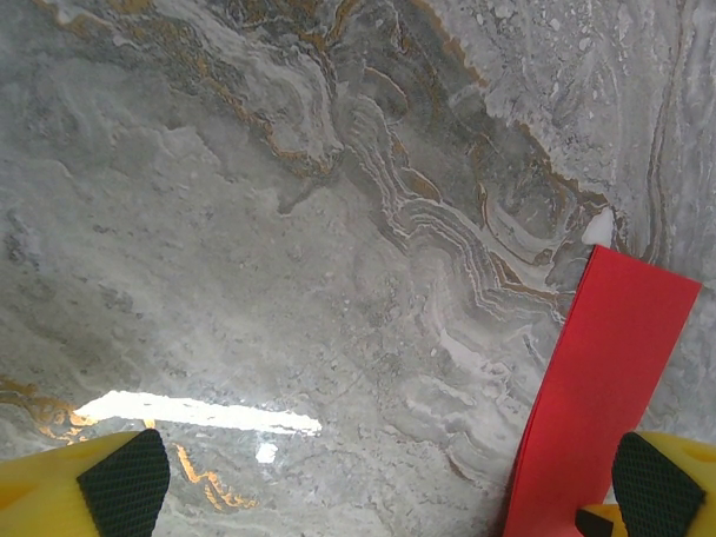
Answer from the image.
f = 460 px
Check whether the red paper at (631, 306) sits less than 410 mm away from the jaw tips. yes
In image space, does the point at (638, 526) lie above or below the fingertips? below
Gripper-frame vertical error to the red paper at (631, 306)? down by 32 mm
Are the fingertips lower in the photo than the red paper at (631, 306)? yes
